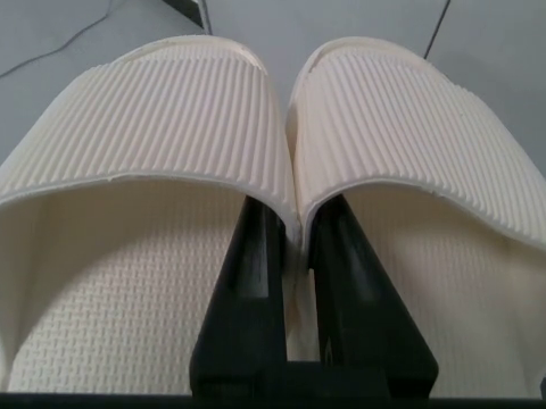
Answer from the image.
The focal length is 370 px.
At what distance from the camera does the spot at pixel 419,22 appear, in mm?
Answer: 275 millimetres
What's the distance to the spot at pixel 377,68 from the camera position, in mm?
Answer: 155 millimetres
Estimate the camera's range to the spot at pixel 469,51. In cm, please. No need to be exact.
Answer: 26 centimetres
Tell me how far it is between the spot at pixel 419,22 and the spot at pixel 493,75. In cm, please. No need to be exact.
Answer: 7 centimetres
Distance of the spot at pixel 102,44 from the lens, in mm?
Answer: 1066 millimetres
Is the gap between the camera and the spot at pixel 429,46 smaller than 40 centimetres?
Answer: Yes
